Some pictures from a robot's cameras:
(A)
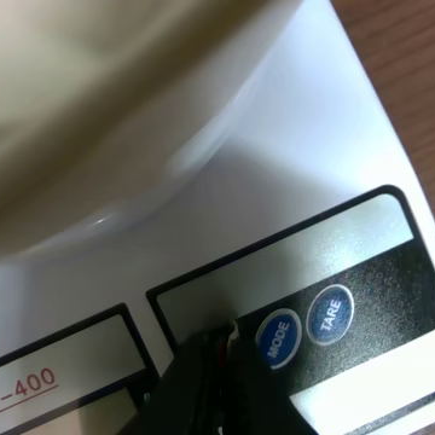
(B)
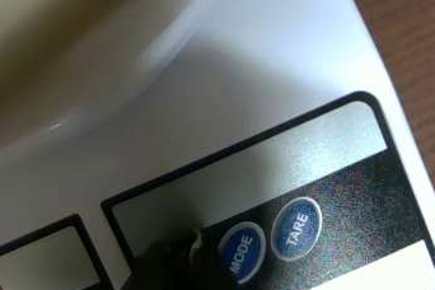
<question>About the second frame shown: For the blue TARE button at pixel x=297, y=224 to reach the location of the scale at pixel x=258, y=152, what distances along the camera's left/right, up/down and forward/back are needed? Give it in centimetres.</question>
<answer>left: 0.9; up: 1.7; back: 0.1</answer>
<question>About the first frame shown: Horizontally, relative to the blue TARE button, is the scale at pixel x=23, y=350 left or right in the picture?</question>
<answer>left</answer>
